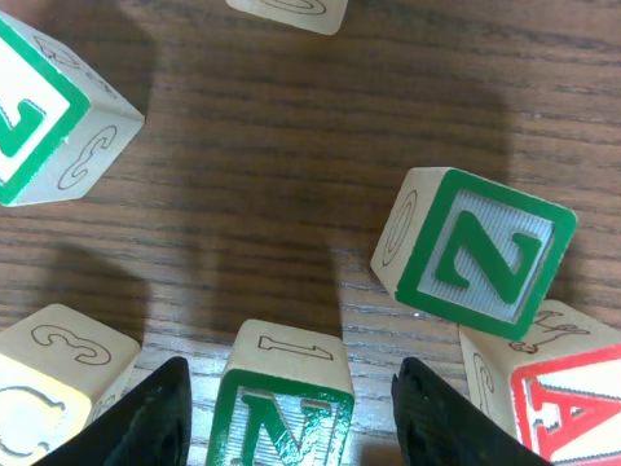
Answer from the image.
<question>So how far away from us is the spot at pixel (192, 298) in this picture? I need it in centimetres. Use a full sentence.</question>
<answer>The spot at pixel (192, 298) has a depth from the camera of 11.9 cm.</answer>
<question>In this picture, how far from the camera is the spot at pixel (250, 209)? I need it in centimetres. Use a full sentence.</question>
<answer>The spot at pixel (250, 209) is at a depth of 11.5 cm.</answer>
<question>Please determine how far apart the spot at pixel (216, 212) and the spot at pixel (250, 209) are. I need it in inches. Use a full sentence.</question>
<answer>Measured point to point, the spot at pixel (216, 212) and the spot at pixel (250, 209) are 0.4 in apart.</answer>
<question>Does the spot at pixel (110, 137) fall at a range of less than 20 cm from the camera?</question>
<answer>Yes</answer>
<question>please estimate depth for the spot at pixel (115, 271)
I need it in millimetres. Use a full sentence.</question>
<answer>The camera sees the spot at pixel (115, 271) at a depth of 117 mm.</answer>
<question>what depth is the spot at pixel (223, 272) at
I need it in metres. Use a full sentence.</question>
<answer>The spot at pixel (223, 272) is at a depth of 0.118 m.</answer>
